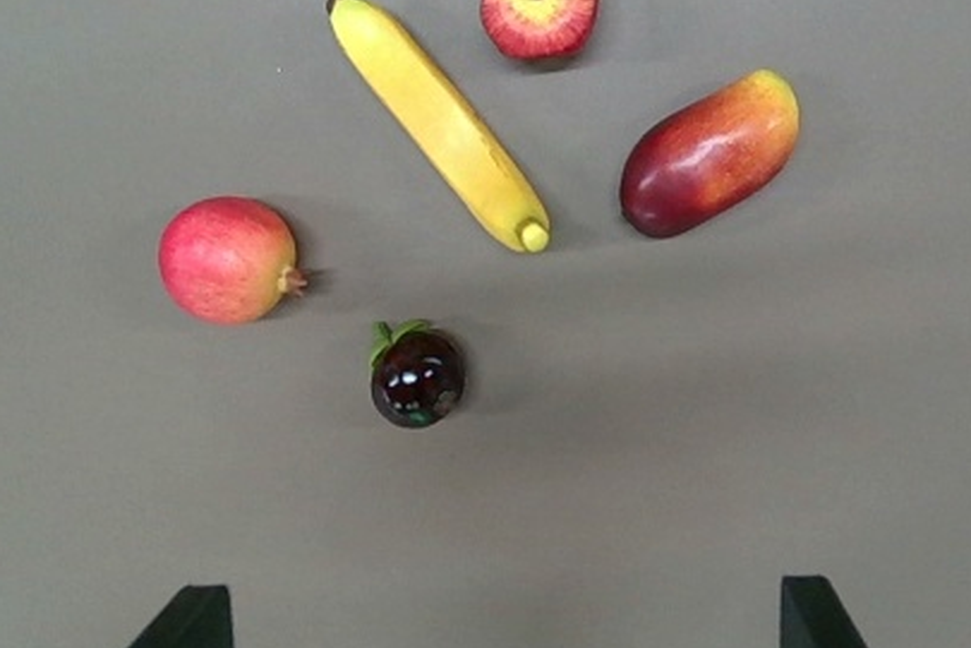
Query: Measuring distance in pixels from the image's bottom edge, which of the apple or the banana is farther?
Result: the apple
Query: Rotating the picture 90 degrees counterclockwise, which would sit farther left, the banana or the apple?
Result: the apple
